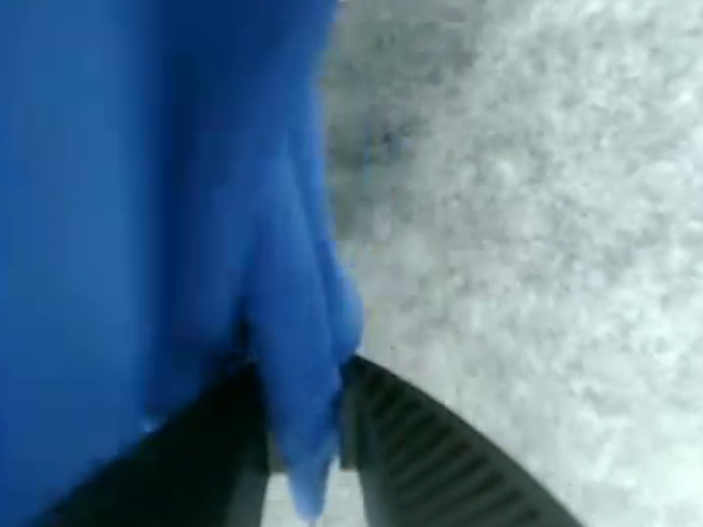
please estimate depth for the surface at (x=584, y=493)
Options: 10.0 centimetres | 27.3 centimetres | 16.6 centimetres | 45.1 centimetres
16.6 centimetres
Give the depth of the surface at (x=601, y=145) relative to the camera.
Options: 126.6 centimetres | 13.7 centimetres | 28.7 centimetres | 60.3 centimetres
13.7 centimetres
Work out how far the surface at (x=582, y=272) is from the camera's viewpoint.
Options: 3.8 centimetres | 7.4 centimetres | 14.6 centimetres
14.6 centimetres
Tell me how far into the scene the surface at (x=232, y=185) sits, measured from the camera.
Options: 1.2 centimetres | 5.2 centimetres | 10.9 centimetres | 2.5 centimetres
10.9 centimetres
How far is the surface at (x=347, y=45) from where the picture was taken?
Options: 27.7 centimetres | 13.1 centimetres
13.1 centimetres
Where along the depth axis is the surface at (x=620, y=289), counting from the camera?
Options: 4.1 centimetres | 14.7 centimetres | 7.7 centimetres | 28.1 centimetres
14.7 centimetres
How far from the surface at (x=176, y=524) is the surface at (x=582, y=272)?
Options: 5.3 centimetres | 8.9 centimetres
8.9 centimetres
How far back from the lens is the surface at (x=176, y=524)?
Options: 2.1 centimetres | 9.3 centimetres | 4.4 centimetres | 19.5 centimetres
9.3 centimetres
